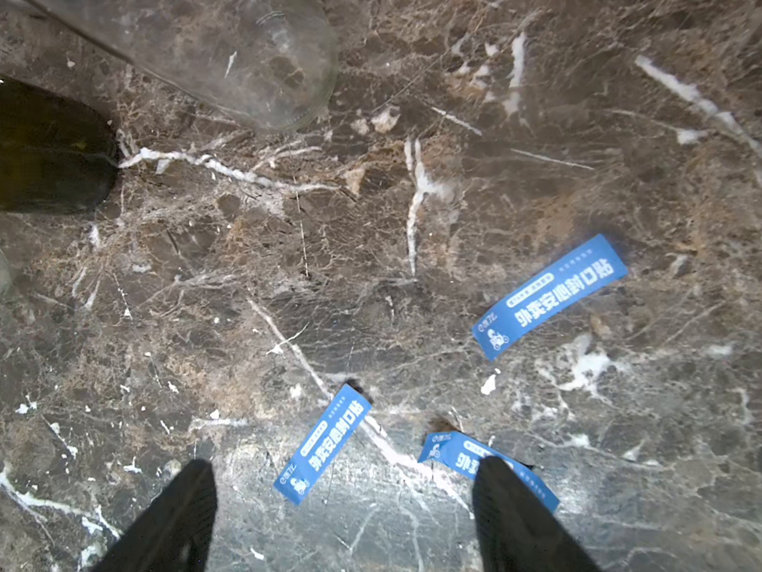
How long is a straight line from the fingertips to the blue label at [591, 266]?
About 15.8 centimeters

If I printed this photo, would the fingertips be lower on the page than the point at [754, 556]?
No

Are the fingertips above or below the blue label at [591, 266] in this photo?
Below

